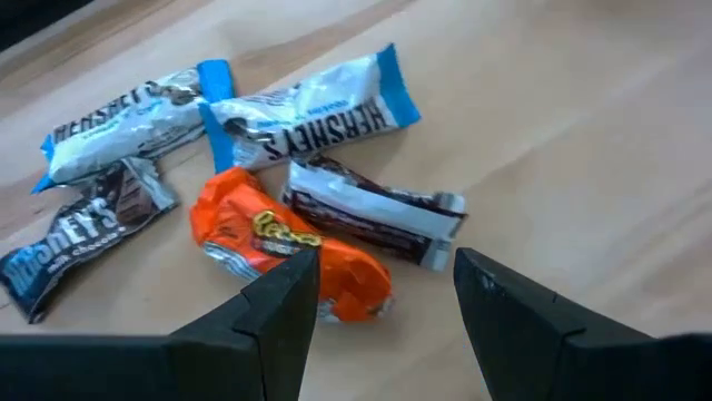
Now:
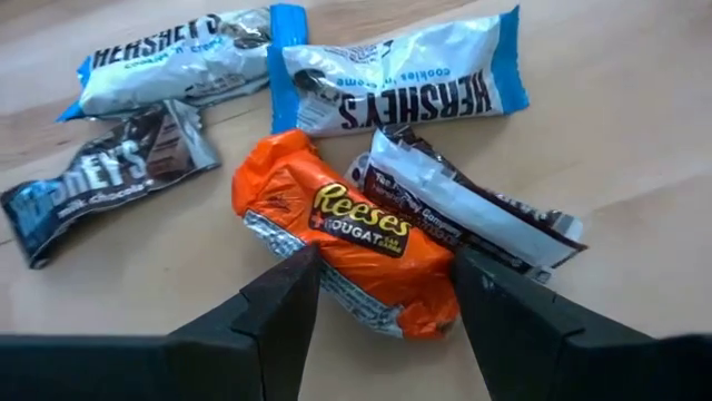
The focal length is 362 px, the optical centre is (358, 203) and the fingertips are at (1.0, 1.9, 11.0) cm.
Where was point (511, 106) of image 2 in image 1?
[404, 121]
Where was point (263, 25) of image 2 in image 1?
[193, 82]
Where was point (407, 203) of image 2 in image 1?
[326, 212]
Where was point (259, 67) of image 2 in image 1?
[197, 117]
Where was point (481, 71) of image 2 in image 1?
[372, 98]
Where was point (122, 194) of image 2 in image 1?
[100, 243]
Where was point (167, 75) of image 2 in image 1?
[120, 138]
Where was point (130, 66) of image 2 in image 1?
[87, 136]
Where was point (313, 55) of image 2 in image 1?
[235, 106]
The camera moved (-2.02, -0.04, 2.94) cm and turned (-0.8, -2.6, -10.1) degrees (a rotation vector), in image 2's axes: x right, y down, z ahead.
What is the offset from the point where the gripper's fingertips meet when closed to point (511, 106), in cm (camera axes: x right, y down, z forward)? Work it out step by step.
In image 1: (404, 121)
Lens distortion: small
With the camera's turn undone = (404, 121) rotated by (0.8, 2.6, 10.1) degrees = (435, 126)
Parallax in x = 435 - 511 = -76 px
Pixels from centre = 435 - 358 = 77 px
Depth = (focal length * move right - pixels from centre * move ahead) / parallax = (362 * (-2.02) - 77 * 2.94) / (-76) = (-731.24 - 226.38) / (-76) = -957.62 / (-76) = 12.6 cm
Right of the camera = (x - centre x) * depth / focal length = (511 - 358) * 12.6 / 362 = 5.3 cm
Down from the camera = (y - centre y) * depth / focal length = (106 - 203) * 12.6 / 362 = -3.4 cm
Offset = (right, down, depth) - fingertips = (5.3, -3.4, 12.6) - (1.0, 1.9, 11.0) = (4.3, -5.3, 1.6) cm
Between the fingers? no
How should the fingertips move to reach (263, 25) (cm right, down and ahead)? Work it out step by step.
In image 1: (193, 82)
Lens distortion: small
With the camera's turn undone = (193, 82) rotated by (0.8, 2.6, 10.1) degrees = (235, 53)
Parallax in x = 235 - 263 = -28 px
Pixels from centre = 235 - 358 = -123 px
Depth = (focal length * move right - pixels from centre * move ahead) / parallax = (362 * (-2.02) - (-123) * 2.94) / (-28) = (-731.24 - (-361.62)) / (-28) = -369.62 / (-28) = 13.2 cm
Right of the camera = (x - centre x) * depth / focal length = (263 - 358) * 13.2 / 362 = -3.5 cm
Down from the camera = (y - centre y) * depth / focal length = (25 - 203) * 13.2 / 362 = -6.5 cm
Offset = (right, down, depth) - fingertips = (-3.5, -6.5, 13.2) - (1.0, 1.9, 11.0) = (-4.5, -8.4, 2.2) cm
Between the fingers? no
